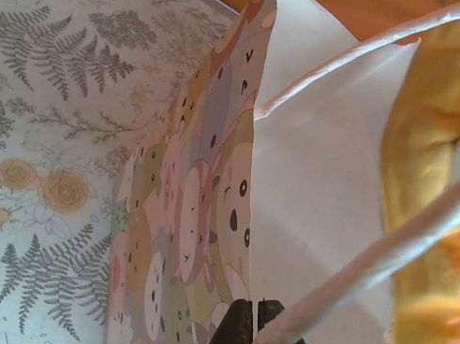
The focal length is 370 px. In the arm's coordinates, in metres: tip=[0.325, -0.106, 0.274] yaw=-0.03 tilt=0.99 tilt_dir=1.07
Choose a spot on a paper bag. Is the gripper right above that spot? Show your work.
Paper bag: at (232, 189)
Where the gripper would land: (72, 328)
Gap right in the image ≈ 0.006 m
Gap up in the image ≈ 0.044 m
Image right, in the arm's axes = (cos(yaw), sin(yaw)) = (cos(-0.03), sin(-0.03)) = (1.000, -0.030)
Image up, in the arm's axes = (-sin(yaw), cos(yaw)) = (0.030, 1.000)
Move = gap right × image right + gap up × image up = 0.006 × (1.000, -0.030) + 0.044 × (0.030, 1.000) = (0.007, 0.044) m
Target = tip + move = (0.325, -0.106) + (0.007, 0.044) = (0.332, -0.062) m
Distance to move = √(0.007² + 0.044²) = 0.045 m
Lined up (within 0.02 m)? 0.045 ≥ 0.02, so no
